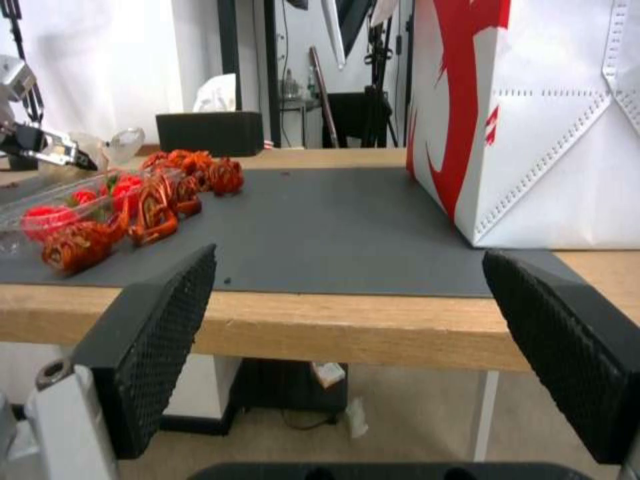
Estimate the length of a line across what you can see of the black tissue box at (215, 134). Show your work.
True size ~ 23.9 cm
Endpoints: (159, 134), (263, 134)
Apparent size = 263 - 159 = 104 px
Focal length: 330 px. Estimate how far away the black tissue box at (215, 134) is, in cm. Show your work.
Distance = focal length * true size / apparent size = 330 * 23.9 / 104 = 75.8 cm
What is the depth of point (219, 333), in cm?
21.3
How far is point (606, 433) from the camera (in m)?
0.071
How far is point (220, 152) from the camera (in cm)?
76.5
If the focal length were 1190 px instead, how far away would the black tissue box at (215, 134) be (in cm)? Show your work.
Distance = focal length * true size / apparent size = 1190 * 23.9 / 104 = 273.5 cm
